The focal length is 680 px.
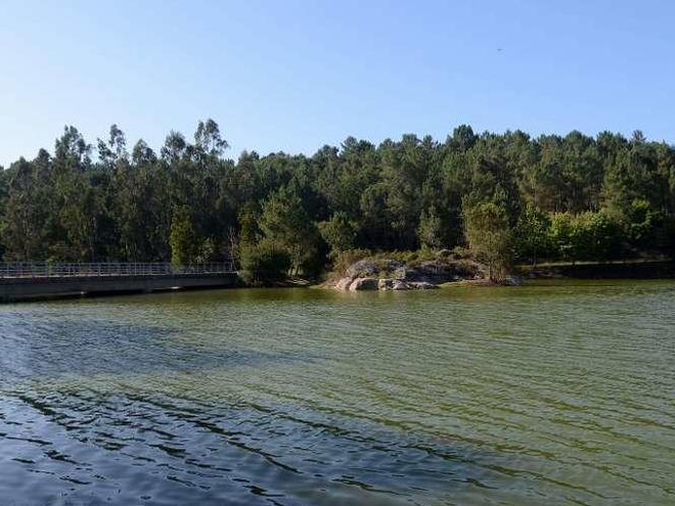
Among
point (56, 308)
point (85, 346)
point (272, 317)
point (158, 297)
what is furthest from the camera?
point (158, 297)

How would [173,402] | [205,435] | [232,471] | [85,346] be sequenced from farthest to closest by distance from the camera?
[85,346], [173,402], [205,435], [232,471]

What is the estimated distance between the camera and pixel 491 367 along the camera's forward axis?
23.3m

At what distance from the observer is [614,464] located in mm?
12920

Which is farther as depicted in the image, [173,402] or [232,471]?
[173,402]

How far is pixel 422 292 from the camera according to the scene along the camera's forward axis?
69.3m

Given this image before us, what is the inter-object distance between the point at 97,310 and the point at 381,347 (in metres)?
32.4

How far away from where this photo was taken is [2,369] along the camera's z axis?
25312mm

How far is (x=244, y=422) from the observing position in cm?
1672

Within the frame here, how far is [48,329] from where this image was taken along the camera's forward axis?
127 ft

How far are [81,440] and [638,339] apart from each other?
2324 cm

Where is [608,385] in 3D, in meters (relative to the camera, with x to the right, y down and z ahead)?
(7.98, 3.93, 19.83)

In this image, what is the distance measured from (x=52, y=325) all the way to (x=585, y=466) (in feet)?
117

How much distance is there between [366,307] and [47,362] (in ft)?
92.3

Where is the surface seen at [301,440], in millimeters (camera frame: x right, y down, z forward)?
(-804, 4162, 15073)

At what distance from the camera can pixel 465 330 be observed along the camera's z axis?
3375 centimetres

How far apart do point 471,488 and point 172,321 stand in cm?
3418

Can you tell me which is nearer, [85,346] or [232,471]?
[232,471]

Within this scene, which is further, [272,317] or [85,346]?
[272,317]

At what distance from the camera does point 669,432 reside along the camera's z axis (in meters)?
14.9

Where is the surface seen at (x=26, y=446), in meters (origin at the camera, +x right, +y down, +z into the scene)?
(-6.82, 4.24, 14.98)

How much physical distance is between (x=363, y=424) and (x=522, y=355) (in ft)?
37.4

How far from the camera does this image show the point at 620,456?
43.9 feet
